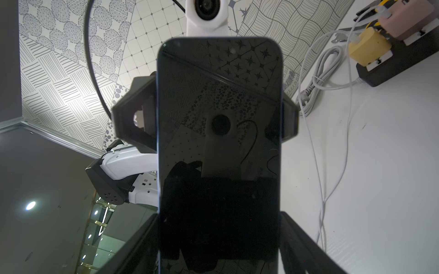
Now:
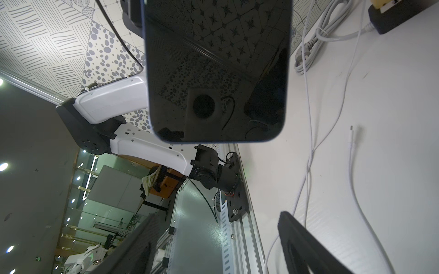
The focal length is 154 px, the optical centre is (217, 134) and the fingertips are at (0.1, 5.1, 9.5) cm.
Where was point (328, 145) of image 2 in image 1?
[338, 198]
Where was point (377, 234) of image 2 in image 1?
out of view
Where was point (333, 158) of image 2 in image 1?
[345, 214]
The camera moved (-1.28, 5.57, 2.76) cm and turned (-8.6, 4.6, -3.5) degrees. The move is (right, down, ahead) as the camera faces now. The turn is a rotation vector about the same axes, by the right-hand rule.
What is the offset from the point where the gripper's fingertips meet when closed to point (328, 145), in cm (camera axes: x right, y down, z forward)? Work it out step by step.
Same point in image 1: (338, 198)
Lens distortion: small, but non-square pixels can throw off triangulation
Estimated depth ≈ 26.7 cm
Right of the camera ≈ 19.4 cm
Down from the camera ≈ 1.9 cm
From the fingertips = (right, down, depth) - fingertips = (19.4, 1.9, 26.7) - (0.1, 5.1, 9.5) = (19.3, -3.2, 17.2) cm
Between the fingers? no
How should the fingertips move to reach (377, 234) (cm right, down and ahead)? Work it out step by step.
Same point in image 1: out of view, so can't triangulate
Estimated depth ≈ 17.2 cm
Right of the camera ≈ 18.0 cm
Down from the camera ≈ 10.5 cm
From the fingertips = (right, down, depth) - fingertips = (18.0, 10.5, 17.2) - (0.1, 5.1, 9.5) = (17.9, 5.4, 7.7) cm
Between the fingers? no
